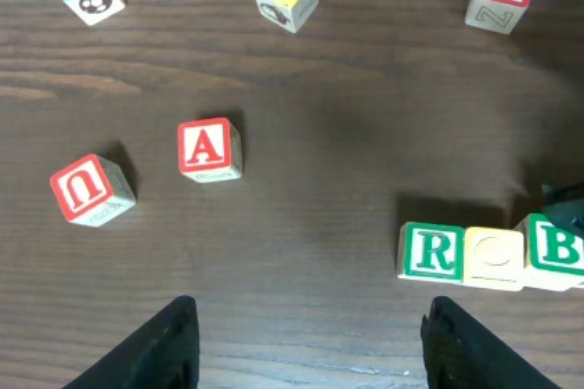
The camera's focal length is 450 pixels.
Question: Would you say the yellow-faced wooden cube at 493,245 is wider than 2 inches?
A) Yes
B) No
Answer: B)

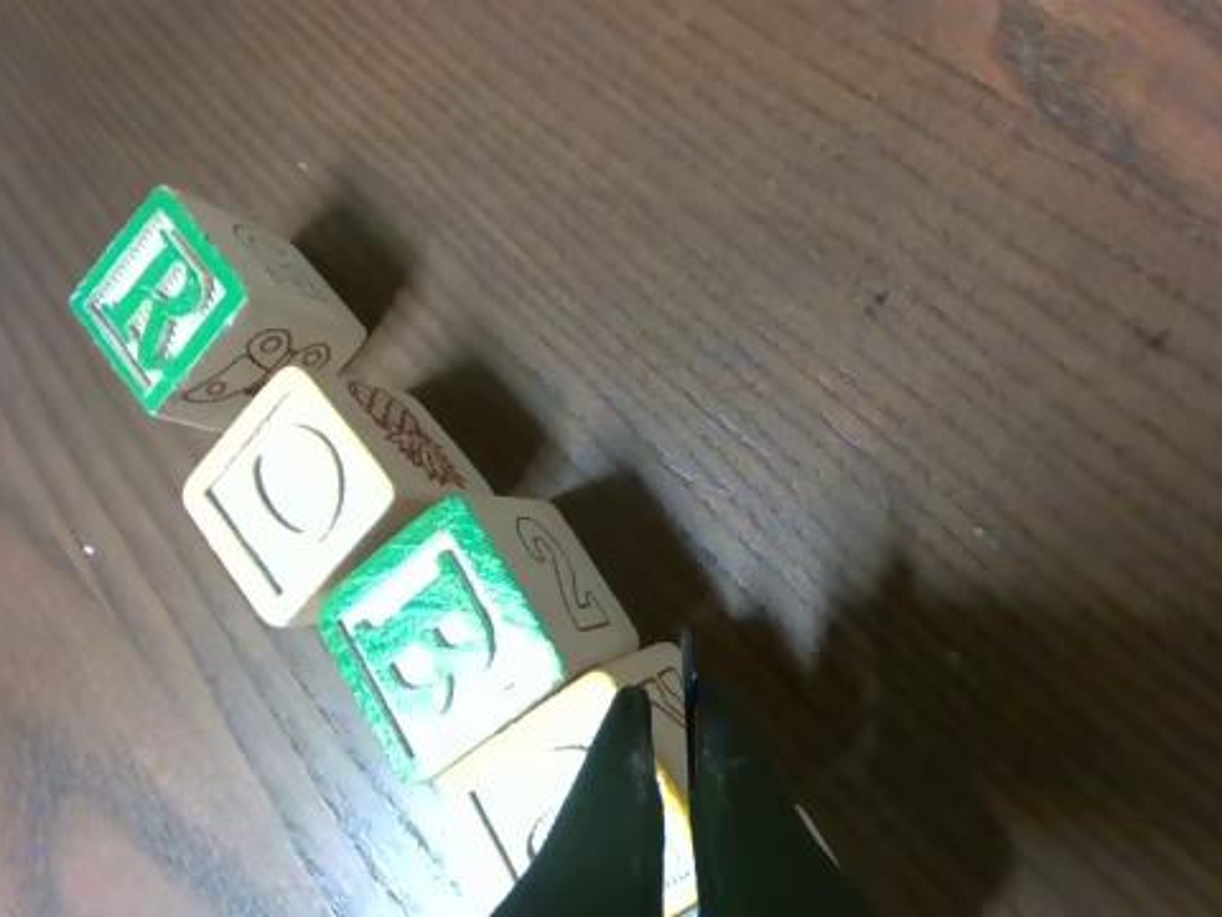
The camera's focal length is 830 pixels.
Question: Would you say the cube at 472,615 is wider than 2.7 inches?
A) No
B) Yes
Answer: A)

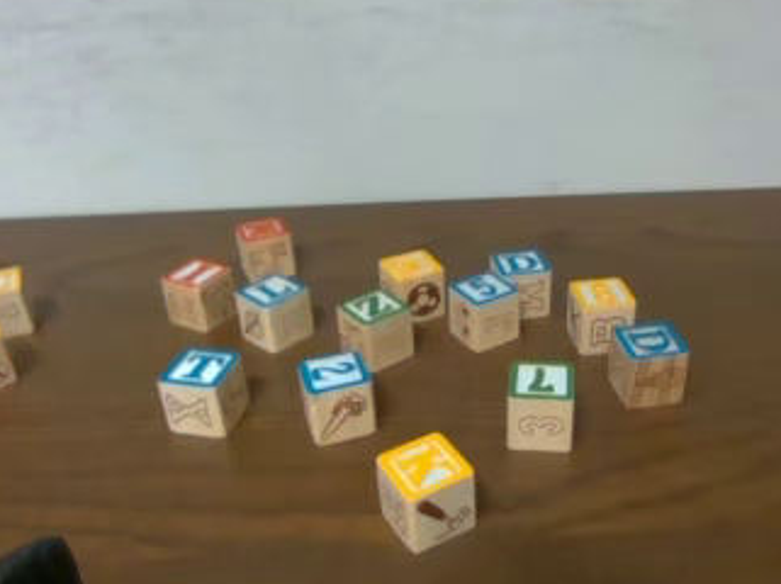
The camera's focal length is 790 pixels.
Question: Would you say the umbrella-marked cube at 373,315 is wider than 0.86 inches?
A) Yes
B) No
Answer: A)

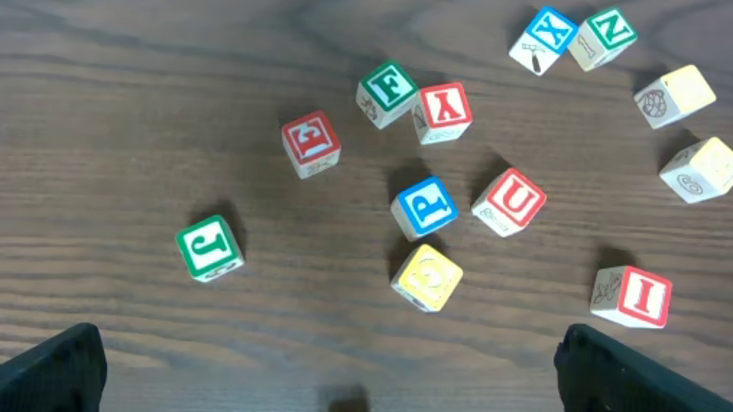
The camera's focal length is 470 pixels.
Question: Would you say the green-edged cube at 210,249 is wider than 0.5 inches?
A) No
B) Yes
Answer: B)

